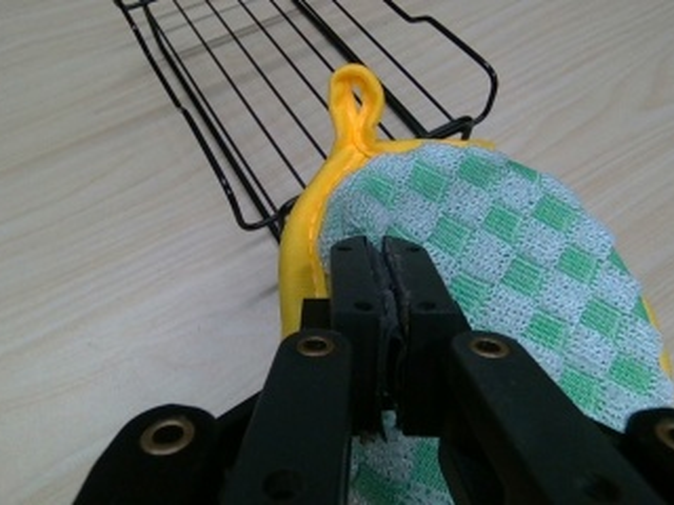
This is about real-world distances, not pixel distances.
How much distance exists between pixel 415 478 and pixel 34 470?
178 mm

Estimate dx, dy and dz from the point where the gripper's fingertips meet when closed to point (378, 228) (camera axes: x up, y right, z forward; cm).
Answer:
(1.4, 0.2, 1.3)

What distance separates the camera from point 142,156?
0.887ft

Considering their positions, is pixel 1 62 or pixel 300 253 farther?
pixel 1 62

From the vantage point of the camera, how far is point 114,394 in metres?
0.204

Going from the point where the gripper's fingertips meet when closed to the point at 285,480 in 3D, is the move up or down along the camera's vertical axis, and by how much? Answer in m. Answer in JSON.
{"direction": "down", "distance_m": 0.017}

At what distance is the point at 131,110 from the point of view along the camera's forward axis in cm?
28.9

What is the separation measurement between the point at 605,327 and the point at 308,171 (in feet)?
0.591

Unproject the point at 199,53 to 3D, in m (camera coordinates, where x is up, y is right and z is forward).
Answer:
(0.138, -0.095, 0.315)

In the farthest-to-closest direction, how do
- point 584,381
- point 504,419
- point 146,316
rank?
point 146,316 > point 584,381 > point 504,419

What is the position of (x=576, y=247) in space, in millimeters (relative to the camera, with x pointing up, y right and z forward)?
(2, 67, 129)

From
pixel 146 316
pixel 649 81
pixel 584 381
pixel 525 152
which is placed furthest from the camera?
pixel 649 81

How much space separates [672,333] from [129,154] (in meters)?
0.304

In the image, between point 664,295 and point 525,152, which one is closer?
point 664,295

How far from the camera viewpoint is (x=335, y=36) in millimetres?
316

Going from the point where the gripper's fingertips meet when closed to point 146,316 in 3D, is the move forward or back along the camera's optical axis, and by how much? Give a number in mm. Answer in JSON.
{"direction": "forward", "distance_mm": 109}

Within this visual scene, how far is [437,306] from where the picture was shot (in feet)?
0.267

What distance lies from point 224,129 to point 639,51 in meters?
0.284

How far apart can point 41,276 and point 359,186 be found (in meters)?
0.191

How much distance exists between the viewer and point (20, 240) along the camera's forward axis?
243 mm

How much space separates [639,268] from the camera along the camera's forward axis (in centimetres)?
23.2

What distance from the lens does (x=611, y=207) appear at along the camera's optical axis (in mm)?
250

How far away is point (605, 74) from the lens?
0.300 meters

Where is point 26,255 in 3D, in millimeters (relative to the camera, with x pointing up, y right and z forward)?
(-2, -164, 239)

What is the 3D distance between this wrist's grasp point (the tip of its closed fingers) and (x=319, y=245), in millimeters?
24

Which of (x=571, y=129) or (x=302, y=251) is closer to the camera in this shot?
(x=302, y=251)
